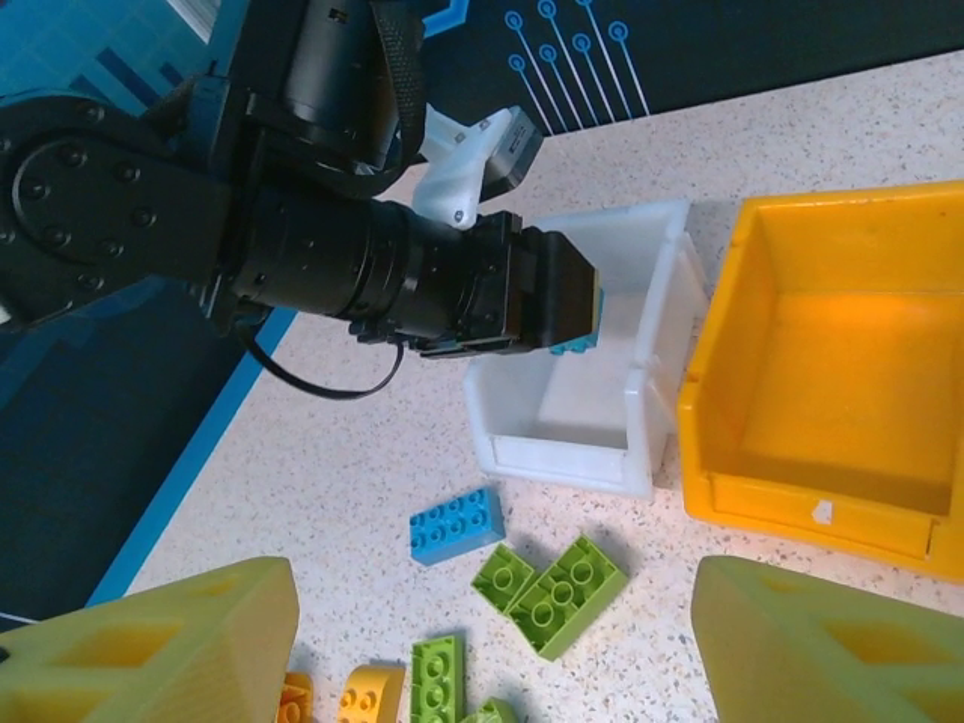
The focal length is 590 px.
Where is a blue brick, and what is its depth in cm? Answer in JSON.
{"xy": [460, 526], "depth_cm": 38.6}
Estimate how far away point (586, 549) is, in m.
0.34
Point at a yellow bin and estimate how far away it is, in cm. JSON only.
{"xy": [821, 398], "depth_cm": 33.2}
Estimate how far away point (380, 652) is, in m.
0.39
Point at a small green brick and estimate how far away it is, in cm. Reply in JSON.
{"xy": [577, 588], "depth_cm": 33.2}
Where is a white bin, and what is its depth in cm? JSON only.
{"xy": [580, 420], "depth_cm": 41.1}
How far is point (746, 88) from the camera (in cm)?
51.2
